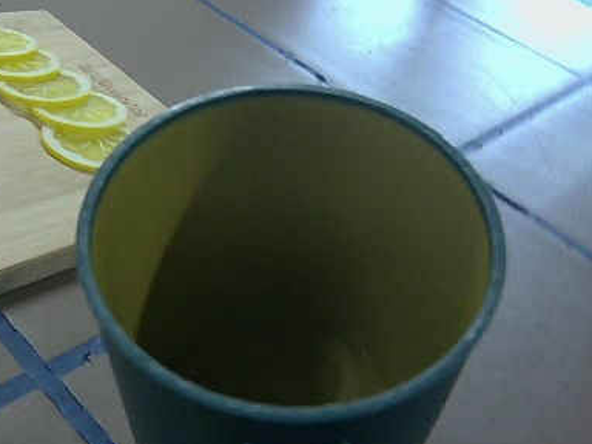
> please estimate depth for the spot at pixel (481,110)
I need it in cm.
Estimated at 71.4 cm.
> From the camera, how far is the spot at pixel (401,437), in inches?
Maybe 4.8 in.
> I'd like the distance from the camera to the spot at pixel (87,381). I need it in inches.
The spot at pixel (87,381) sits about 12.1 in away.
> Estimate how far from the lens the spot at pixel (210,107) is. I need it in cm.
About 15.2 cm.
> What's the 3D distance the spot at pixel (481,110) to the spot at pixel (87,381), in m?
Around 0.521 m, point to point.
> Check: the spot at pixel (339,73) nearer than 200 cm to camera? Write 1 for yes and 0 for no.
1
